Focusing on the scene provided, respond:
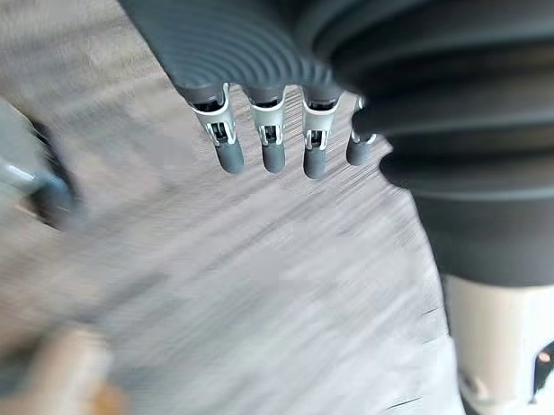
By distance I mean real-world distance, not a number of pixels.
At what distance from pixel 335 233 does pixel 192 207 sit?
1.365 feet

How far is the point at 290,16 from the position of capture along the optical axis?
6.2cm

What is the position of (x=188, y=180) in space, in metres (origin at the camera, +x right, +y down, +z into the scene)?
(-0.199, -0.061, 0.623)

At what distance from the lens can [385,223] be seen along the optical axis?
2.947 feet

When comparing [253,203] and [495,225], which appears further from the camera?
[253,203]

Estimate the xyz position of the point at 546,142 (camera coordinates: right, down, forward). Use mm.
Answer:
(50, -12, 49)

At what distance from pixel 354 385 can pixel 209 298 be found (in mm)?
582

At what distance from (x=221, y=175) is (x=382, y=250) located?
22.88 inches

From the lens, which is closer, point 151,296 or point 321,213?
point 151,296

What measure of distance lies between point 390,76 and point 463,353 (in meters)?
0.10

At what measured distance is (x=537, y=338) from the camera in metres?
0.08

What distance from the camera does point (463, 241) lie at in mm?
68

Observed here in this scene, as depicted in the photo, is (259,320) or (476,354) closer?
(476,354)

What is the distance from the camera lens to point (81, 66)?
53.1 cm

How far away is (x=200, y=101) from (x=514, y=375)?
151 mm

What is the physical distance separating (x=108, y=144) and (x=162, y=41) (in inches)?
22.64

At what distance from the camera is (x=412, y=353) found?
3.103ft

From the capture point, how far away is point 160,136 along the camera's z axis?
0.60m

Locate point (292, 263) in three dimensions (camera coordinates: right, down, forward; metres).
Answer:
(0.044, 0.156, 0.746)

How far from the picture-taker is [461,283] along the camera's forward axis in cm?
8.0

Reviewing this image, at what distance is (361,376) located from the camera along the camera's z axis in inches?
33.84

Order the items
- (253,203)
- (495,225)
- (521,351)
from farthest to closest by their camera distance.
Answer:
(253,203), (521,351), (495,225)

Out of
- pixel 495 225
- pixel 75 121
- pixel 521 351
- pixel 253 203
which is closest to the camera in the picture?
pixel 495 225
